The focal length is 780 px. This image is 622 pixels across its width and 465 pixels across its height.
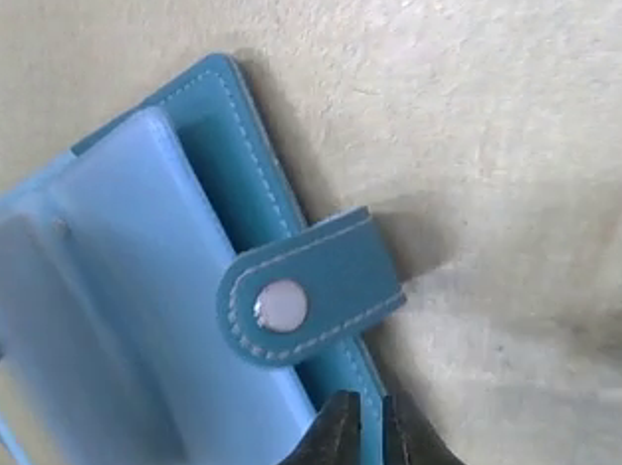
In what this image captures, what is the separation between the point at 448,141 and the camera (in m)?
0.155

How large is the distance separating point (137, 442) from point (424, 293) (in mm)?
99

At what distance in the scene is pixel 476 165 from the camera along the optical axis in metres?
0.153

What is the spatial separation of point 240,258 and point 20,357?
113mm

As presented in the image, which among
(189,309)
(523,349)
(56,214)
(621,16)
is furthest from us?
(56,214)

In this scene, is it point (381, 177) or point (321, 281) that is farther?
point (381, 177)

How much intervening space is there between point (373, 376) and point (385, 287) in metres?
0.030

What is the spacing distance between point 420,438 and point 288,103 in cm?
8.5

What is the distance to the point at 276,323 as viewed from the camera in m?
0.136

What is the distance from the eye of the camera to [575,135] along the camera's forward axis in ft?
0.463

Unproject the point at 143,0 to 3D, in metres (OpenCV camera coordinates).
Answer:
(-0.037, -0.051, 0.182)

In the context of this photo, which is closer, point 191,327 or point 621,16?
point 621,16

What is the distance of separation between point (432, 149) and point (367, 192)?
18 millimetres

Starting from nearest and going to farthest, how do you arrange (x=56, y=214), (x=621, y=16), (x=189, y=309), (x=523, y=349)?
(x=621, y=16)
(x=523, y=349)
(x=189, y=309)
(x=56, y=214)

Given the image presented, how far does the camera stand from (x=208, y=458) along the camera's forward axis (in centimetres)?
20.6

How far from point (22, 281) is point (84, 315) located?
2.0 cm

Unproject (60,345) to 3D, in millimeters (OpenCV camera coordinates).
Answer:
(-69, 32, 220)

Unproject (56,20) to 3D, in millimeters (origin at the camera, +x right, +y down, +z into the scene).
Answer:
(-60, -50, 197)

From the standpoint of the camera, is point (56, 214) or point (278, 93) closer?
point (278, 93)

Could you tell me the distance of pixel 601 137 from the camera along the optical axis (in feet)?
0.456

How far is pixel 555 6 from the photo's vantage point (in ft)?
0.448

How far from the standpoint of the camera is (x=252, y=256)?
0.137m

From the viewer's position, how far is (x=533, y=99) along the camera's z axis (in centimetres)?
14.3
